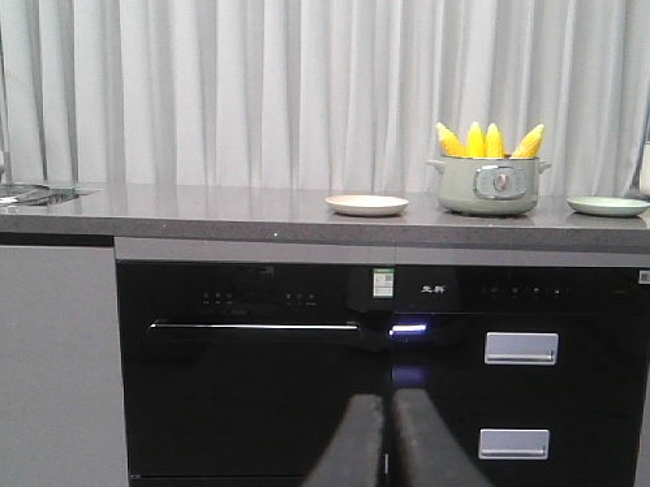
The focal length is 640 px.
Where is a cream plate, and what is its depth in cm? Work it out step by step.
Location: (366, 205)
Edge pixels: (327, 205), (408, 205)
Size in pixels = 408 − 327 = 81 px
Physical size ≈ 18.3 cm
Depth = focal length × physical size ÷ size in pixels = 640 × 18.3 ÷ 81 = 144.6 cm
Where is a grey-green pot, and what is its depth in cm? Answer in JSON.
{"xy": [487, 184], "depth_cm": 143.9}
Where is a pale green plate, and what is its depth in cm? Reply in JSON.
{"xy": [607, 206], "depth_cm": 154.0}
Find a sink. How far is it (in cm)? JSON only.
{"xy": [16, 193], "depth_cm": 158.2}
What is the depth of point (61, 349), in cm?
136.6
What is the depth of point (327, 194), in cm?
186.7
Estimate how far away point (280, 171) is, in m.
1.947
